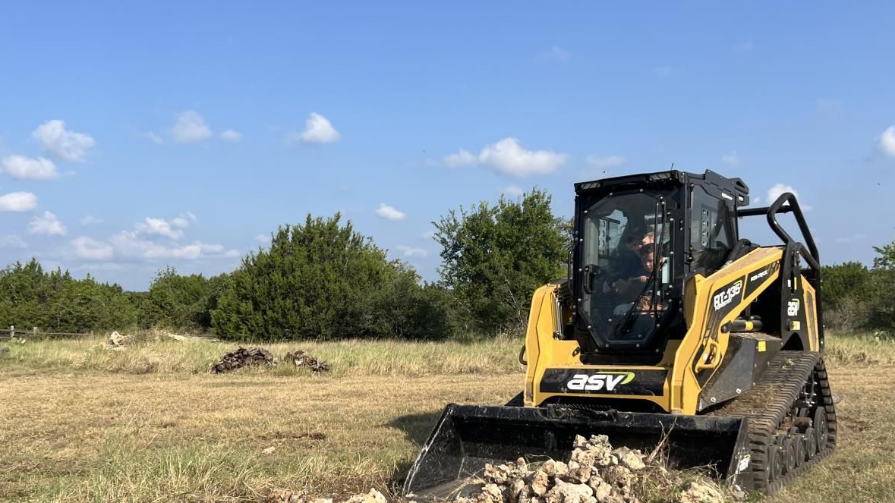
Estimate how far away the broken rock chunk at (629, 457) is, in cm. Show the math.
Edge pixels: (614, 454), (645, 463)
Real size ≈ 22.2 cm
Size in the image = sqrt((645 - 614)^2 + (463 - 454)^2) = 32 px
Focal length ≈ 800 px
Distance = focal length * real size / size in the image = 800 * 22.2 / 32 = 555.0 cm
